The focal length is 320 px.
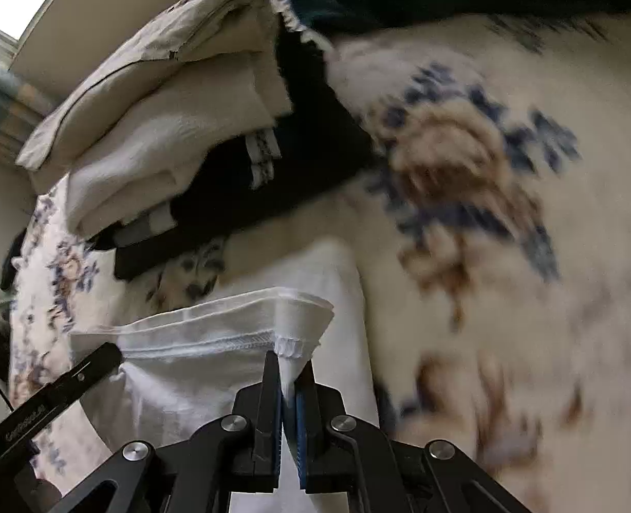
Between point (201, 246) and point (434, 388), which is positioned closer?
point (434, 388)

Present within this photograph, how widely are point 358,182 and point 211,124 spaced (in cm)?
12.8

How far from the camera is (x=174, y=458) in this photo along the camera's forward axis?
0.061 metres

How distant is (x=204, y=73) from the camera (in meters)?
0.211

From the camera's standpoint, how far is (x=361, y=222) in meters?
0.250

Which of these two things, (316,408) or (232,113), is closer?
(316,408)

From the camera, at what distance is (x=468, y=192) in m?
0.214

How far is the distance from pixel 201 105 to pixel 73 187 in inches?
6.10

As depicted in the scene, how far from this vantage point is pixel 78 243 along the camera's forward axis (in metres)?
0.457

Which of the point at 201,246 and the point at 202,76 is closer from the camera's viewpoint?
the point at 202,76

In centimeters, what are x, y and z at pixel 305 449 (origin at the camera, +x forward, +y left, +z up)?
(6.9, 0.2, -4.9)

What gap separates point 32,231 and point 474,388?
3.638 ft

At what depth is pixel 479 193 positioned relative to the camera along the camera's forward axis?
0.688ft

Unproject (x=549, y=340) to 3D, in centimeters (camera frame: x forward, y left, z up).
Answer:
(16.0, -15.6, -5.1)

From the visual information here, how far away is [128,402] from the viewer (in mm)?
174

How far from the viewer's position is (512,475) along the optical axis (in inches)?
5.41

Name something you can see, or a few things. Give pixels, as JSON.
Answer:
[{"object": "stitched hem", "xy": [216, 346]}]

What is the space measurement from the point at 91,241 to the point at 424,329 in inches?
15.08
